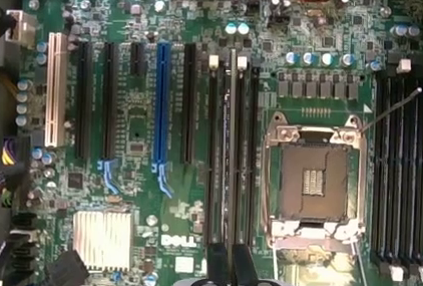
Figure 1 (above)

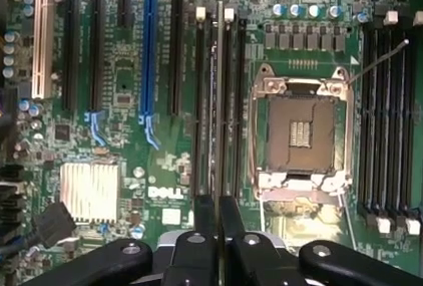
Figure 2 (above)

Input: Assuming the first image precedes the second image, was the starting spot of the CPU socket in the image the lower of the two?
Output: yes
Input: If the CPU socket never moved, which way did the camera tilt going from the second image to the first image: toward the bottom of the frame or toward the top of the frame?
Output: toward the top of the frame
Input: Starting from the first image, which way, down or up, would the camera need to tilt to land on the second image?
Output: down
